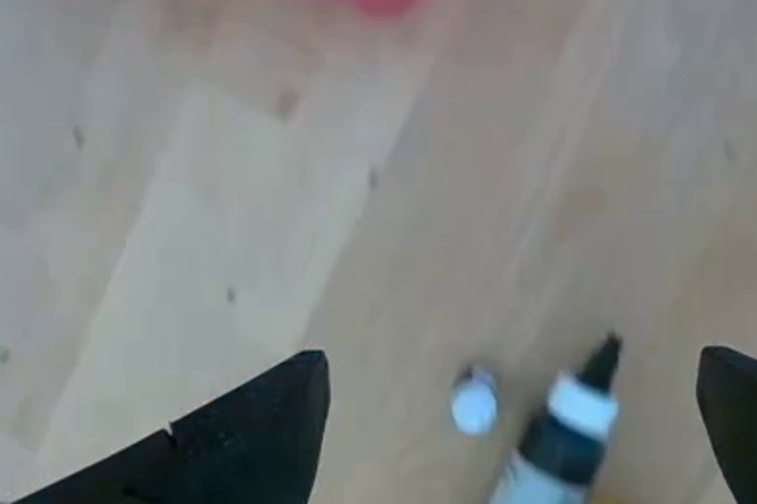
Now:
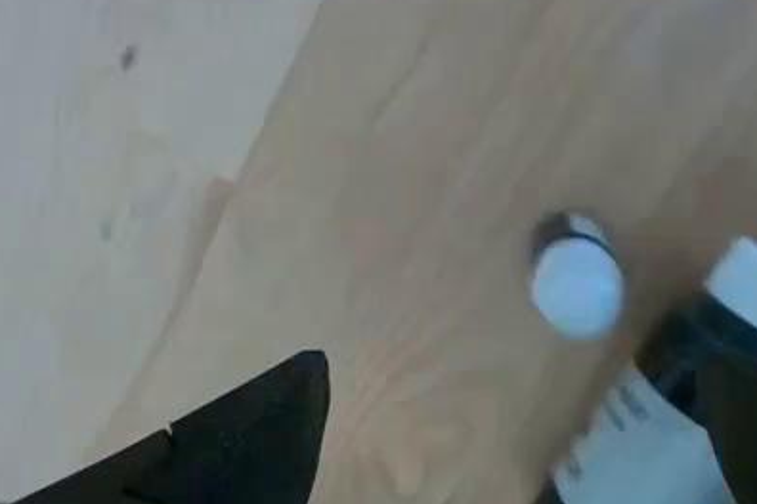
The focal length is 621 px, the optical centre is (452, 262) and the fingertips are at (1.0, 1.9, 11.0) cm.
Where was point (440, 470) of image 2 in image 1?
out of view
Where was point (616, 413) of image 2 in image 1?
[509, 478]
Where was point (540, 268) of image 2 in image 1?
[456, 397]
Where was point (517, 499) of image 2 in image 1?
out of view
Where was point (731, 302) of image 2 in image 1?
[559, 411]
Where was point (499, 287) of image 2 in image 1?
[439, 410]
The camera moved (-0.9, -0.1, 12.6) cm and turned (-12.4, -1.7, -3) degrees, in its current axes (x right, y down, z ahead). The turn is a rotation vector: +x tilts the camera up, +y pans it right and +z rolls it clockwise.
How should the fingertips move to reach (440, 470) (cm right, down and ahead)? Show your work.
Match in image 1: out of view, so can't triangulate
Depth ≈ 17.9 cm
Right of the camera = (x - centre x) × depth / focal length = (440 - 452) × 17.9 / 621 = -0.3 cm
Down from the camera = (y - centre y) × depth / focal length = (470 - 262) × 17.9 / 621 = 6.0 cm
Offset = (right, down, depth) - fingertips = (-0.3, 6.0, 17.9) - (1.0, 1.9, 11.0) = (-1.3, 4.1, 6.9) cm
Between the fingers? no
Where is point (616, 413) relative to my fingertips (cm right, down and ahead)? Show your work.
Match in image 1: (509, 478)
Lens distortion: small
Without the rotation = (509, 478) rotated by (12.4, 1.7, 3) degrees = (517, 339)
Parallax in x = 517 - 616 = -99 px
Pixels from centre = 517 - 452 = 65 px
Depth = (focal length × move right - pixels from centre × move ahead) / parallax = (621 × (-0.9) - 65 × 12.6) / (-99) = (-558.9 - 819) / (-99) = -1377.9 / (-99) = 13.9 cm
Right of the camera = (x - centre x) × depth / focal length = (616 - 452) × 13.9 / 621 = 3.7 cm
Down from the camera = (y - centre y) × depth / focal length = (413 - 262) × 13.9 / 621 = 3.4 cm
Offset = (right, down, depth) - fingertips = (3.7, 3.4, 13.9) - (1.0, 1.9, 11.0) = (2.7, 1.5, 2.9) cm
Between the fingers? no
